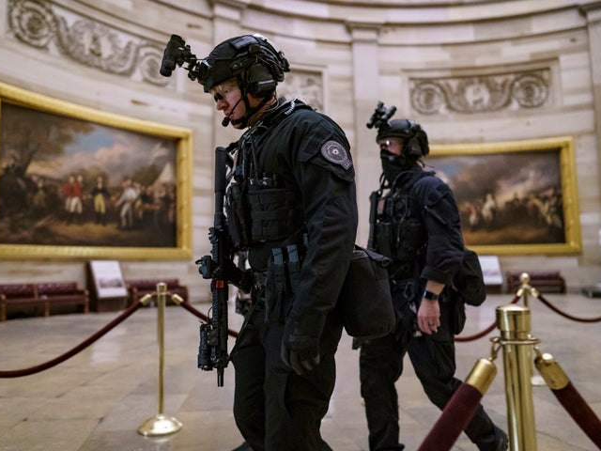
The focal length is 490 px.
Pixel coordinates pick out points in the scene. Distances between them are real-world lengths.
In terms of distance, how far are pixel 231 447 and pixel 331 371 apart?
1762 mm

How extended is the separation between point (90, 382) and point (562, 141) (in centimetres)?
1493

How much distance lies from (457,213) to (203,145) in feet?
38.5

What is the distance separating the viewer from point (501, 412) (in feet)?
12.8

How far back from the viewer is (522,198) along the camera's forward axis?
15.5 m

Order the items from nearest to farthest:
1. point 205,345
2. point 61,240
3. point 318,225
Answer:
point 318,225 → point 205,345 → point 61,240

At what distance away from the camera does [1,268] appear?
9953mm

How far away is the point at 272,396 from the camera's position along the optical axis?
1824 millimetres

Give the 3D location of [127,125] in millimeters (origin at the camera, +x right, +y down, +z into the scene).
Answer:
(-4371, -2523, 12312)

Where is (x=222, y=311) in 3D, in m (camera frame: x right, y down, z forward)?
(-0.35, 0.39, 2.20)

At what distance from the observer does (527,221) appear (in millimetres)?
15391

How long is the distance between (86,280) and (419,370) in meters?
10.2

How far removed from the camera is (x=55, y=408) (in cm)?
405

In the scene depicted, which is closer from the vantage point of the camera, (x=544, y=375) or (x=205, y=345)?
(x=544, y=375)

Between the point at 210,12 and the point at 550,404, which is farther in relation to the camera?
the point at 210,12

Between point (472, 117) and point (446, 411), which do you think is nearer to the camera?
point (446, 411)

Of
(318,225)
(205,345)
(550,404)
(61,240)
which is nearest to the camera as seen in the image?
(318,225)

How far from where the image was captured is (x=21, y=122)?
34.4 ft

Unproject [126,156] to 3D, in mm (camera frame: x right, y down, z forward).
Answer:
(-4461, -1768, 12500)

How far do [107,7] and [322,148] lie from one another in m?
12.6

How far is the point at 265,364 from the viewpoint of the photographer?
6.67ft

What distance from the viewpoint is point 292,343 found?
171 centimetres

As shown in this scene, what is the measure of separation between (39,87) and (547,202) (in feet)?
47.3
